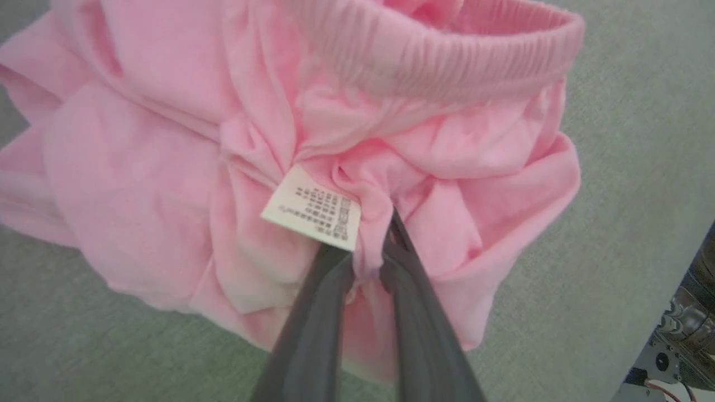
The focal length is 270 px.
The camera is separated from the point at (56, 264) by 3.6 inches.
Of the point at (614, 234) and the point at (119, 386), the one in front from the camera's view is the point at (119, 386).
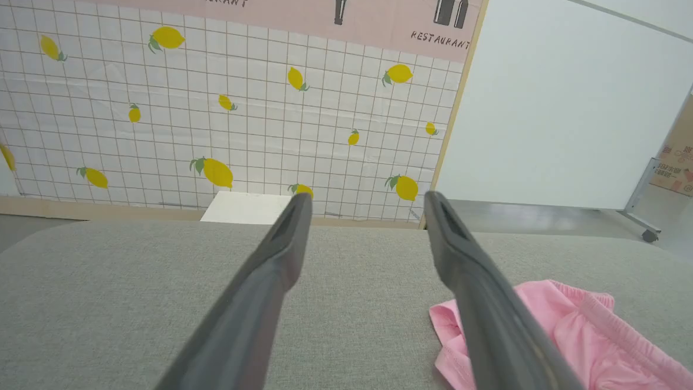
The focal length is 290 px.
The camera is separated from the garment at (574, 338) by 8.8 inches.
Of the point at (128, 378) and the point at (120, 5), the one in front from the camera's view is the point at (128, 378).
